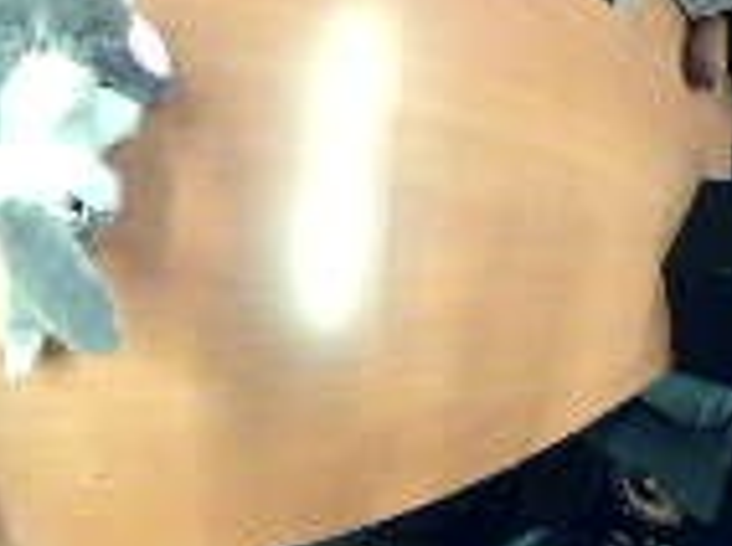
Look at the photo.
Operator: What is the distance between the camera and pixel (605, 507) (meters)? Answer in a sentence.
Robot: Pixel (605, 507) appears at a camera distance of 1.200 meters.
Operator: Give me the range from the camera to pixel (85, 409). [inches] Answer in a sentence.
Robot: The range from the camera to pixel (85, 409) is 7.7 inches.
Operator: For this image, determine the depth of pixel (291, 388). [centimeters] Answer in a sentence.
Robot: Relative to the camera, pixel (291, 388) sits at a depth of 25.9 centimeters.
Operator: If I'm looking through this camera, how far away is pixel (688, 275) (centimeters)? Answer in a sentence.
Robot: Pixel (688, 275) lies at roughly 46.9 centimeters from the camera.
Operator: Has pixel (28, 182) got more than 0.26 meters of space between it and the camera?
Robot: No.
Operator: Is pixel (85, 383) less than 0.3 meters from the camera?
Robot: Yes.
